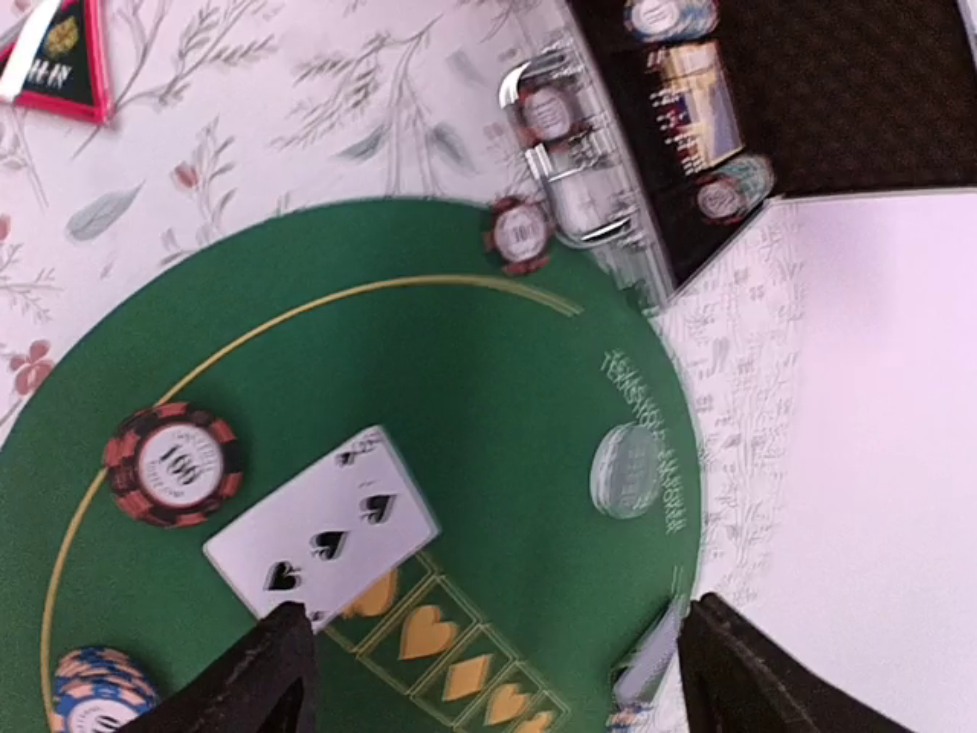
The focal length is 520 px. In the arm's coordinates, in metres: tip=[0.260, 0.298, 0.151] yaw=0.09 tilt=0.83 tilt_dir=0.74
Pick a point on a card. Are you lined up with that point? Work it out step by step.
Card: at (351, 518)
Spot straight below the gripper: (287, 509)
Error right in the image ≈ 0.027 m
Error up in the image ≈ -0.007 m
Image right, in the arm's axes = (cos(yaw), sin(yaw)) = (cos(0.09), sin(0.09)) = (0.996, 0.090)
Image up, in the arm's axes = (-sin(yaw), cos(yaw)) = (-0.090, 0.996)
Move = error right × image right + error up × image up = 0.027 × (0.996, 0.090) + (-0.007) × (-0.090, 0.996) = (0.028, -0.005) m
Goal = tip + move = (0.260, 0.298) + (0.028, -0.005) = (0.288, 0.293) m
Length of the move = √(0.028² + (-0.005)²) = 0.028 m
Lined up (within 0.02 m)? 0.028 ≥ 0.02, so no
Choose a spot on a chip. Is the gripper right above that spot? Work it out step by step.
Chip: at (174, 454)
Spot straight below the gripper: (287, 509)
Error right in the image ≈ -0.045 m
Error up in the image ≈ 0.027 m
Image right, in the arm's axes = (cos(yaw), sin(yaw)) = (cos(0.09), sin(0.09)) = (0.996, 0.090)
Image up, in the arm's axes = (-sin(yaw), cos(yaw)) = (-0.090, 0.996)
Move = error right × image right + error up × image up = -0.045 × (0.996, 0.090) + 0.027 × (-0.090, 0.996) = (-0.047, 0.023) m
Goal = tip + move = (0.260, 0.298) + (-0.047, 0.023) = (0.213, 0.321) m
Length of the move = √((-0.047)² + 0.023²) = 0.052 m
Lined up (within 0.02 m)? 0.052 ≥ 0.02, so no
